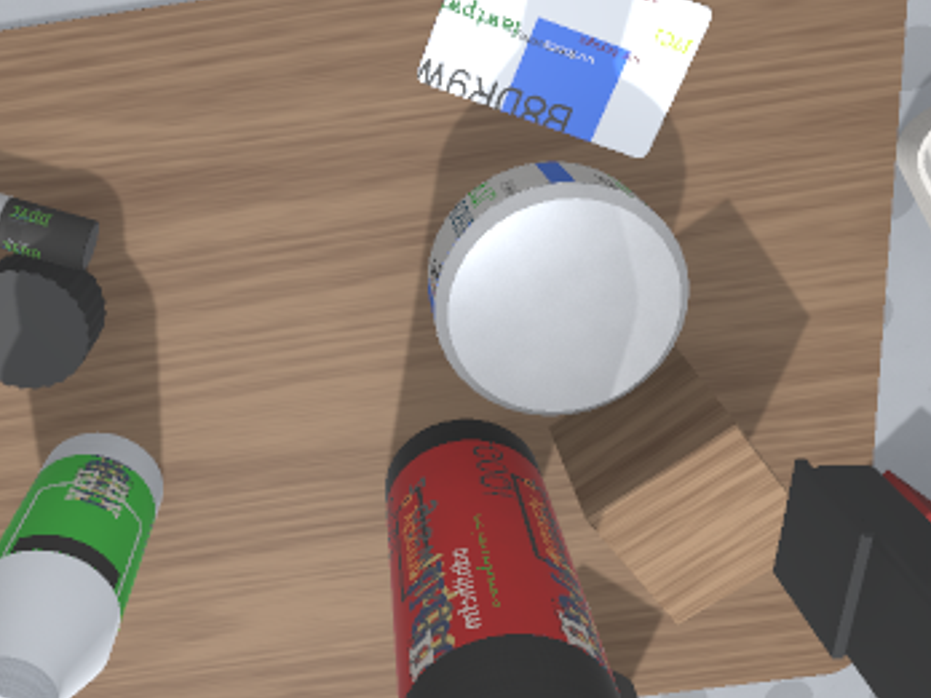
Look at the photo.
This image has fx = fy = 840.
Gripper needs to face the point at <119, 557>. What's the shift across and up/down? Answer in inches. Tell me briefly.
Shift it 3.1 inches to the left and 5.0 inches down.
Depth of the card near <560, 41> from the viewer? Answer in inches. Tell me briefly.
I'd say 11.1 inches.
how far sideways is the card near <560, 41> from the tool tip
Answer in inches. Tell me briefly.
Roughly 2.7 inches to the right for the card near <560, 41>.
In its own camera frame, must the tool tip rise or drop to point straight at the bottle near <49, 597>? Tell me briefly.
Direction: down.
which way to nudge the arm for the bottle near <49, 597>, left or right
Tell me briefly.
Should be left.
